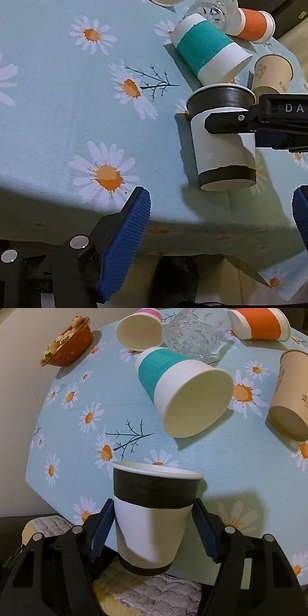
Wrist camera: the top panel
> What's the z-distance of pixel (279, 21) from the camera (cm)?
114.2 cm
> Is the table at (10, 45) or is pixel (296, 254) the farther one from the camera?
pixel (296, 254)
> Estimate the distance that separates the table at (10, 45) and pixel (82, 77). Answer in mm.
80 mm
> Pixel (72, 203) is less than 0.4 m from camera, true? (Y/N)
Y
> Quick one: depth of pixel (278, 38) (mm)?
1236 mm
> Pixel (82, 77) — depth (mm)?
234 mm
